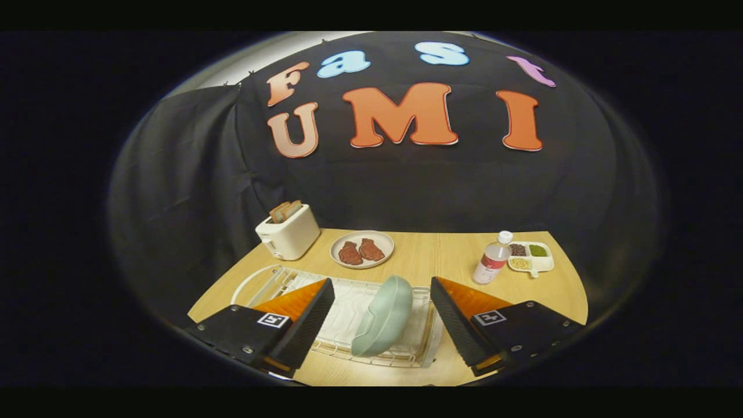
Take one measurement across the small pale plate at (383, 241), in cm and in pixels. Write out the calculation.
Real size: about 19.5 cm
Edges: (330, 252), (393, 247)
Size in pixels = sqrt((393 - 330)^2 + (252 - 247)^2) = 63 px
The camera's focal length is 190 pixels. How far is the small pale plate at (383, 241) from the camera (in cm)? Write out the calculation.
Depth = focal length * real size / size in pixels = 190 * 19.5 / 63 = 58.8 cm
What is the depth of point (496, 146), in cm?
45.2
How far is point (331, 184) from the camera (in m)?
0.72
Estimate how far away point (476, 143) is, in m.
0.47
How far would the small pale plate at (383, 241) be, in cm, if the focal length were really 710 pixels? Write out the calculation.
Depth = focal length * real size / size in pixels = 710 * 19.5 / 63 = 219.8 cm
